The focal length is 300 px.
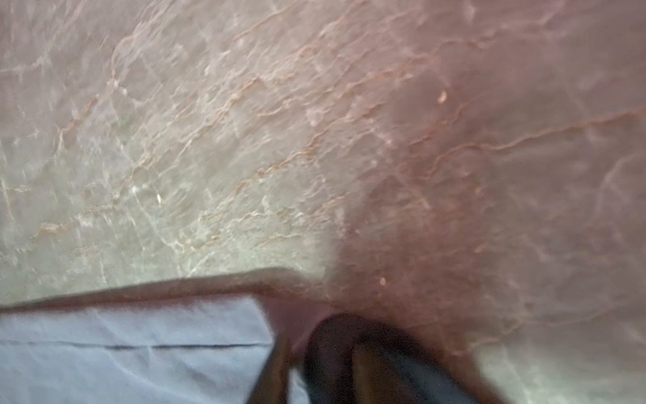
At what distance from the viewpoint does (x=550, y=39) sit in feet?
0.286

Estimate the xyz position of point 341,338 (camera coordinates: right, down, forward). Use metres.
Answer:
(0.006, 0.041, 0.101)

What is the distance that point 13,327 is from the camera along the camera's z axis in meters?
0.203

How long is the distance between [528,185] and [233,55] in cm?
11.9

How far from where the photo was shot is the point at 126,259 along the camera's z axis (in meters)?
0.158

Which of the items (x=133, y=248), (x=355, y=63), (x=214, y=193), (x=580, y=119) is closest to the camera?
(x=580, y=119)

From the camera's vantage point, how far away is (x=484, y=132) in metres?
0.095

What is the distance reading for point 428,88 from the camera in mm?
100

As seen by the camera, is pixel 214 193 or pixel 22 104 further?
pixel 22 104

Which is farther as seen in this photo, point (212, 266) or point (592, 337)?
point (212, 266)

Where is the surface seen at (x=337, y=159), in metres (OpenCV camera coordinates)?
(0.005, -0.016, 0.113)

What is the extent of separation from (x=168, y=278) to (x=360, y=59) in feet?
0.424

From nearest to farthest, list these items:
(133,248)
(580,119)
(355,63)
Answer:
1. (580,119)
2. (355,63)
3. (133,248)

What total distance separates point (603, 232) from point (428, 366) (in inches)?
2.53

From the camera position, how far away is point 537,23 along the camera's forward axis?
8.8cm

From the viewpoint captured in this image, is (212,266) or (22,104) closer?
(212,266)

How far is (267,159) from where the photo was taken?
124 mm

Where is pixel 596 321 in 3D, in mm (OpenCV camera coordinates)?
(78, 32, 90)

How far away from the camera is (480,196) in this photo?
0.098 metres

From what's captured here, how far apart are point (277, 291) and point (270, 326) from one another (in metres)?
0.013

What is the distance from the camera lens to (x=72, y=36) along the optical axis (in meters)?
0.161

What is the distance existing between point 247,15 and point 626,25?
125 mm

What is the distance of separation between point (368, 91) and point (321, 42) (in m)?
0.026
